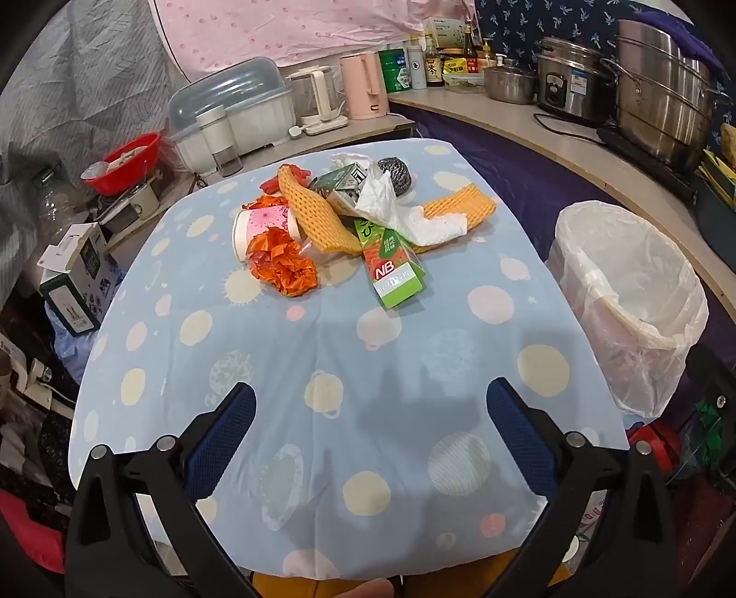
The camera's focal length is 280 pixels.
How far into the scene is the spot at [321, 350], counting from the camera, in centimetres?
25.0 centimetres
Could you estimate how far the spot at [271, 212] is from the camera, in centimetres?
33.0 centimetres
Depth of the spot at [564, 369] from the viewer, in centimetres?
20.4 centimetres
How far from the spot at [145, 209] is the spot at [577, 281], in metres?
0.983 metres
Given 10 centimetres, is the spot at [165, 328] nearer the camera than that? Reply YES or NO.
NO
